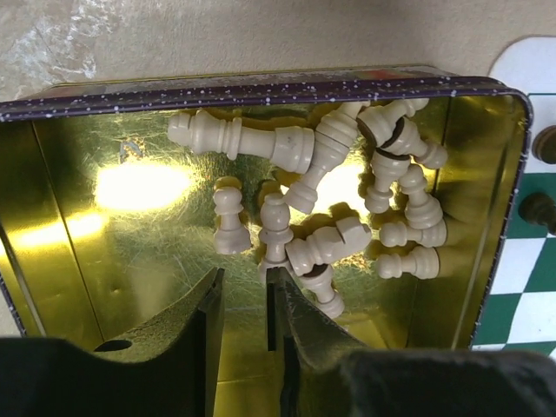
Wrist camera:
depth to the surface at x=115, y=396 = 4.6 cm
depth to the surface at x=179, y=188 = 16.2 cm
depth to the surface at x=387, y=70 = 13.7 cm
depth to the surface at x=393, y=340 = 21.6 cm
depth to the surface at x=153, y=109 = 9.8 cm
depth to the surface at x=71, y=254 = 16.7 cm
